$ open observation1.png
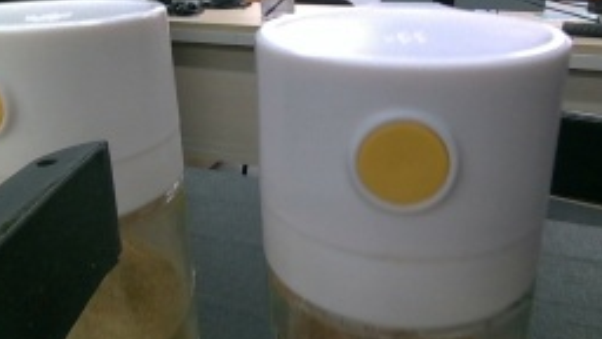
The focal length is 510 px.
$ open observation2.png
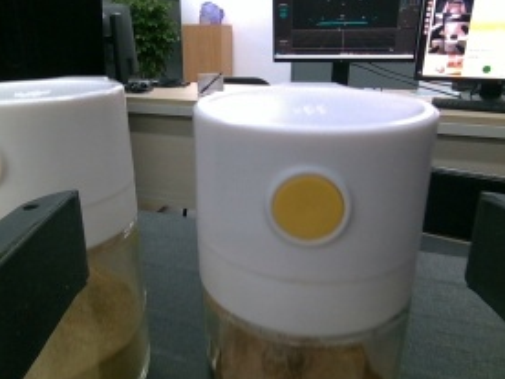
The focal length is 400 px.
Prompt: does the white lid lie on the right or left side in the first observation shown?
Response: left

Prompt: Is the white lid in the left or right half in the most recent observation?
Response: left

